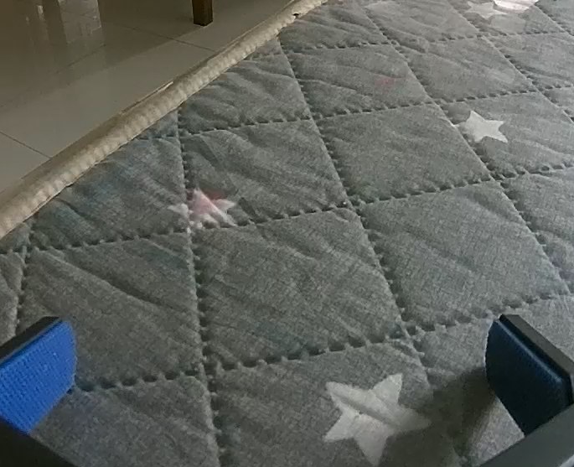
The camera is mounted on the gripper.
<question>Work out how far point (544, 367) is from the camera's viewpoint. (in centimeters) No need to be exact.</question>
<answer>Approximately 11 cm.</answer>
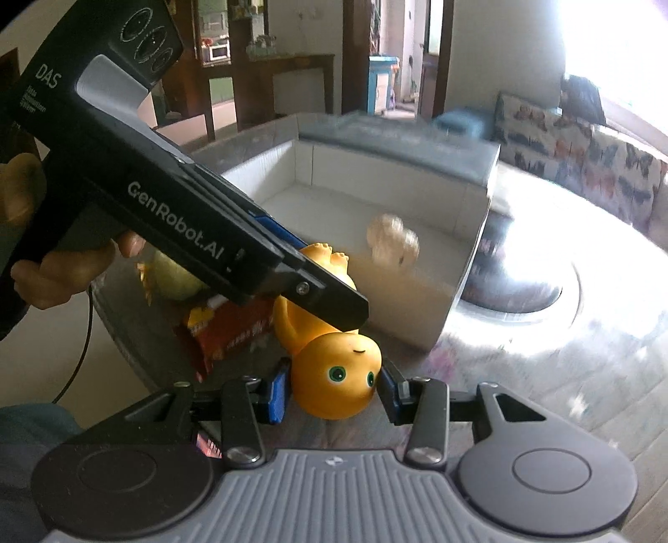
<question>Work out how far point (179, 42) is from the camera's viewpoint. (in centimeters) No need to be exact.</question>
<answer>Approximately 11 cm.</answer>
